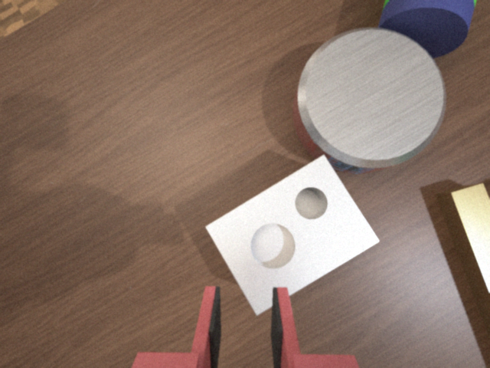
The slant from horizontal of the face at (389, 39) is 0°.
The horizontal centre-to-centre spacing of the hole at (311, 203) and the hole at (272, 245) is 30 mm.
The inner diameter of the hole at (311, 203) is 17 mm.
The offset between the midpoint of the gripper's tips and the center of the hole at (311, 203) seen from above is 47 mm.
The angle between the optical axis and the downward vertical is 6°.
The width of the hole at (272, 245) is 24 mm.
